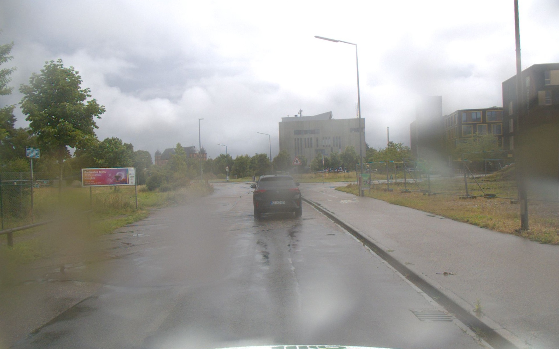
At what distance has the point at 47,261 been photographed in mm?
9715

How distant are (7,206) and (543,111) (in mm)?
76351

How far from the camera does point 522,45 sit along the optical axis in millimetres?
10100

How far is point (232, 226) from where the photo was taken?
1506 cm

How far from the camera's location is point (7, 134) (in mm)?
16531

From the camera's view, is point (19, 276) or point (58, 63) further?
point (58, 63)

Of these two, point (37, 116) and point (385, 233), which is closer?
point (385, 233)

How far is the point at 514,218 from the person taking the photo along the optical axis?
1248cm

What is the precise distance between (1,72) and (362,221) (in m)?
12.2

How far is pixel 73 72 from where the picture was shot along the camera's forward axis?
76.0 feet

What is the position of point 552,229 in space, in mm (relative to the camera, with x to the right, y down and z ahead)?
(5801, 1181, 10169)

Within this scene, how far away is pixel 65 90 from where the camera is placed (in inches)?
881

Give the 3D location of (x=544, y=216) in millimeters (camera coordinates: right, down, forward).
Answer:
(6871, 1132, 12393)

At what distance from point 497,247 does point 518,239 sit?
3.55 ft

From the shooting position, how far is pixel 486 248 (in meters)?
8.55

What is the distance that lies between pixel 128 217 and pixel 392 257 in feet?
47.6

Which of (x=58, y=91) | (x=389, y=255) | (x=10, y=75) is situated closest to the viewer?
(x=389, y=255)

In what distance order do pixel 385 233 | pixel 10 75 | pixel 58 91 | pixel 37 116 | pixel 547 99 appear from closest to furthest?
pixel 385 233 < pixel 10 75 < pixel 37 116 < pixel 58 91 < pixel 547 99

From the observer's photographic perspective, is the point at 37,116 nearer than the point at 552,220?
No

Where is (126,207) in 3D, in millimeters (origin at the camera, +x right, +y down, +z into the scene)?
(-7657, 1650, 22863)

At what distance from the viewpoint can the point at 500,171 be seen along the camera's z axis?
46.7 m

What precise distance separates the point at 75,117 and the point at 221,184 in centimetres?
1032

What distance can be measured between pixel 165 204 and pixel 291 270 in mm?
20292
